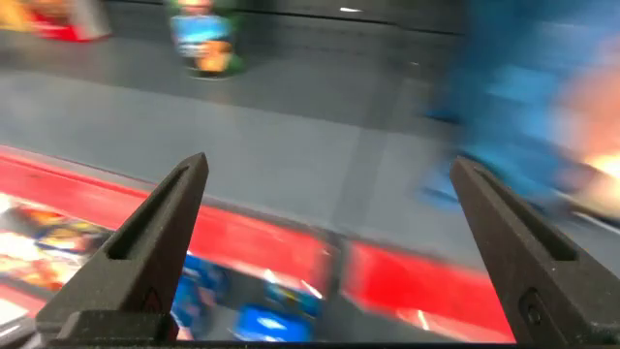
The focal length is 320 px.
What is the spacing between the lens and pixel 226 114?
298mm

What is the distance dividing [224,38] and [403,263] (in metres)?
0.27

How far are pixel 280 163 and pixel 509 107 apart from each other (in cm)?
15.3

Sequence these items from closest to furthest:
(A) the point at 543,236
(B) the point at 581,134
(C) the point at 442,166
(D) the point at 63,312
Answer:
1. (D) the point at 63,312
2. (A) the point at 543,236
3. (B) the point at 581,134
4. (C) the point at 442,166

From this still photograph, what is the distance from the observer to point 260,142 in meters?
0.26

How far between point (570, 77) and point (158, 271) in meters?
0.19

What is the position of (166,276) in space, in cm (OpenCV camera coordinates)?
(-3.9, 2.8, 8.5)

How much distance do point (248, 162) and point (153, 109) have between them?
0.14 m

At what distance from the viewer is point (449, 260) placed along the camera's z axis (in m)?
0.18

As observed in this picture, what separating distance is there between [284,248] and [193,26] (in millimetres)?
239

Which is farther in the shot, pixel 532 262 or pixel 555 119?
pixel 555 119

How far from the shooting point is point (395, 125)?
282mm

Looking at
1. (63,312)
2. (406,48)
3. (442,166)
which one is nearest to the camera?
(63,312)

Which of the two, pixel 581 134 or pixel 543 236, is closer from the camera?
pixel 543 236

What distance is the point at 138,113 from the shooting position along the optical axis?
0.987 ft

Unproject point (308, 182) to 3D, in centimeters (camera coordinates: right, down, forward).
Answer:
(-0.1, 0.6, 22.6)

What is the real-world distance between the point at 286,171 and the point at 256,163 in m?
0.03

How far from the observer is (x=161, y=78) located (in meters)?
0.36

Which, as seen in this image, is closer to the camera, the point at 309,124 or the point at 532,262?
the point at 532,262

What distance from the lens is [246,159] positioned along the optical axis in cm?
24.7

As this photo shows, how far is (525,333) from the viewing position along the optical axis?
0.265 ft

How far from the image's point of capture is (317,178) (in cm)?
23.0

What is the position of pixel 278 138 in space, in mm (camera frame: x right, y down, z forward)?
(-27, -31, 268)
